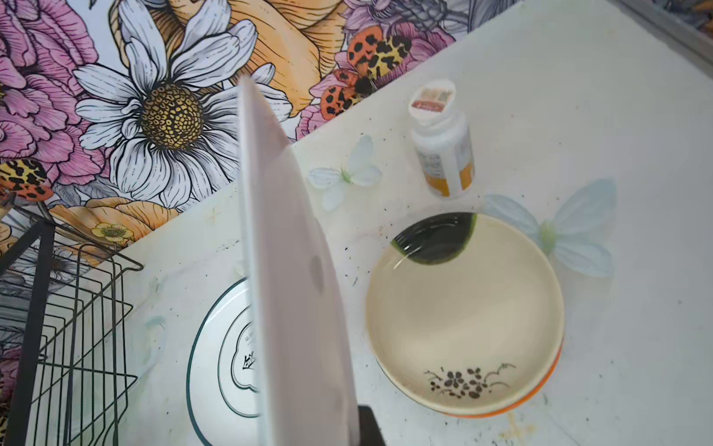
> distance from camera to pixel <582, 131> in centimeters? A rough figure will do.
Around 31 cm.
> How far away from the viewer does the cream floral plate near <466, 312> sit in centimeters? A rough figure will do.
Around 25 cm.
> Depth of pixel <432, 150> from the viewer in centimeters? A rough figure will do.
Around 27 cm.
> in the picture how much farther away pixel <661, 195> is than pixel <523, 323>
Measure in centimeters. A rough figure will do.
Around 3 cm.
